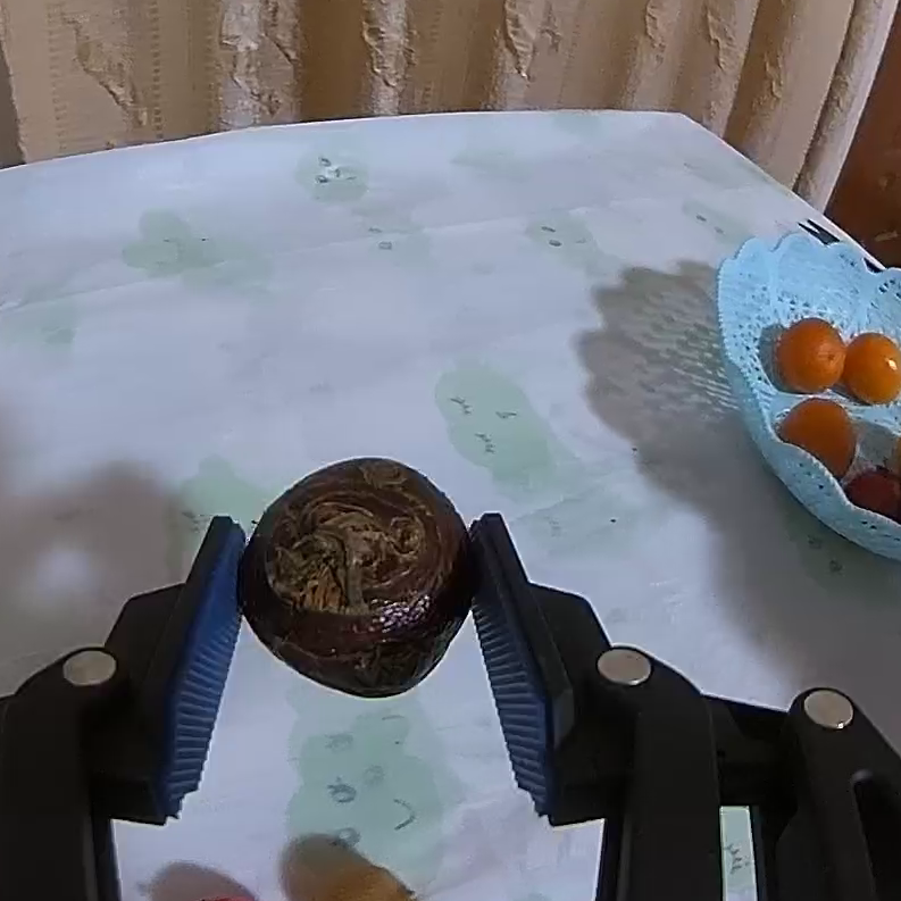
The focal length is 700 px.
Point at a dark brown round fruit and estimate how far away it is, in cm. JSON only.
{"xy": [353, 577], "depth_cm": 10.4}
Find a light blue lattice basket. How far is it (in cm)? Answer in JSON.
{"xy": [770, 285], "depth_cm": 32.7}
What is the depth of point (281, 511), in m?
0.116
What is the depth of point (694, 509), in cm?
26.1
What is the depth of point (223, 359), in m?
0.308
